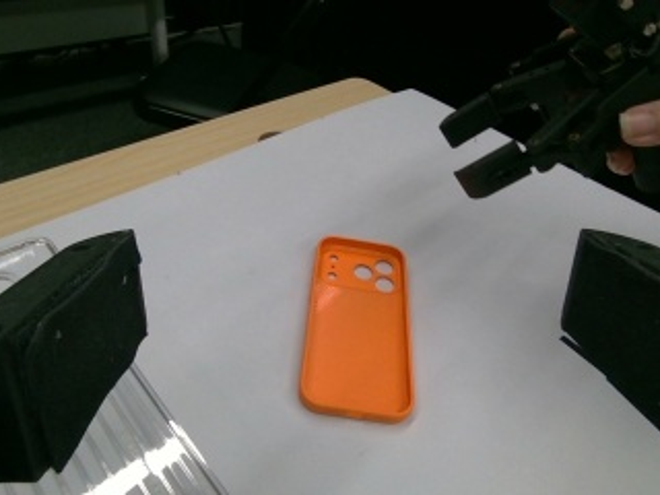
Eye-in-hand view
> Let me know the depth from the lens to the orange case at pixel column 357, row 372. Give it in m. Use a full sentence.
The distance from the camera to the orange case at pixel column 357, row 372 is 0.306 m.
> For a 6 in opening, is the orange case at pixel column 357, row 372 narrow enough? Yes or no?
yes
